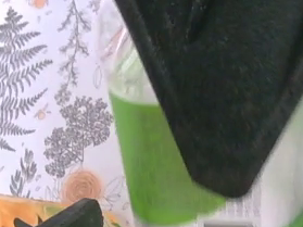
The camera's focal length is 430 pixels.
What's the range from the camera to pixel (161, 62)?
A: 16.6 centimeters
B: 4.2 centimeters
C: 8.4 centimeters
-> C: 8.4 centimeters
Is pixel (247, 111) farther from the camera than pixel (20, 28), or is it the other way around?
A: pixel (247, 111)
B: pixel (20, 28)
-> B: pixel (20, 28)
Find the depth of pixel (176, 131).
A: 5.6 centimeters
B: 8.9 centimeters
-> B: 8.9 centimeters
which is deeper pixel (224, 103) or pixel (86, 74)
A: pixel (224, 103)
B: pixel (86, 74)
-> B: pixel (86, 74)
